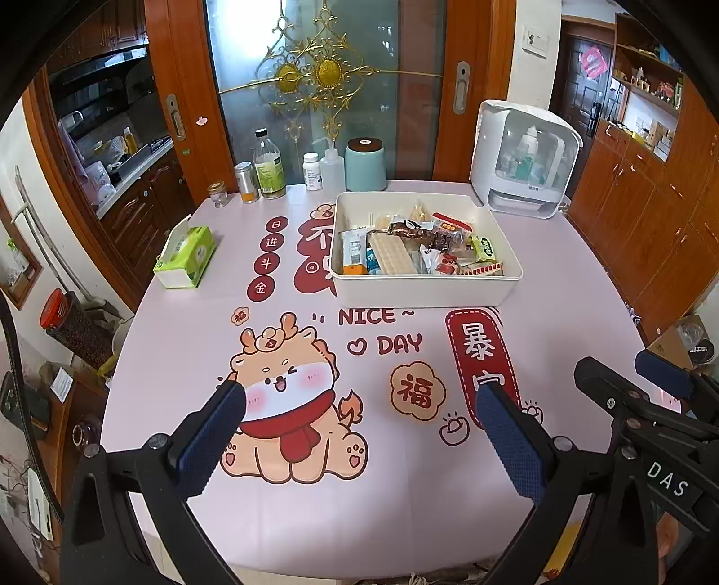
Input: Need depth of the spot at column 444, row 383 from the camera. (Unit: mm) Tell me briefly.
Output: Roughly 378mm.
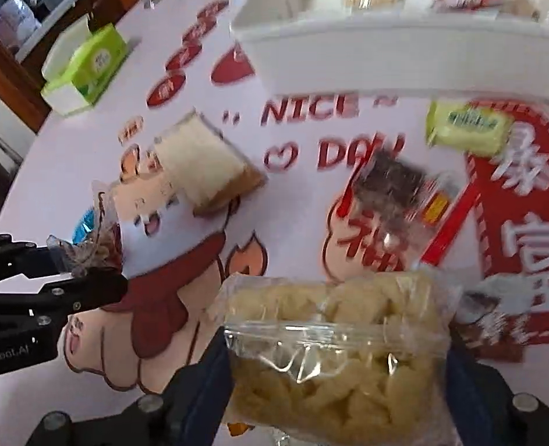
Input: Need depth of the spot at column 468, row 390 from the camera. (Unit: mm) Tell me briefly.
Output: Roughly 70mm.
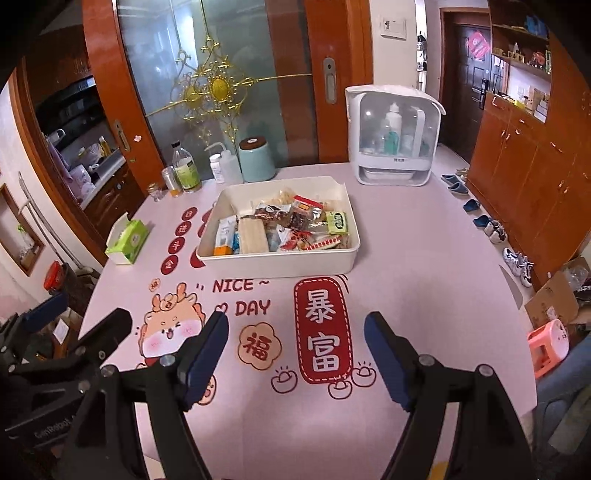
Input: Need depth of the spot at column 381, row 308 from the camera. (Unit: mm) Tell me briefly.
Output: Roughly 395mm.
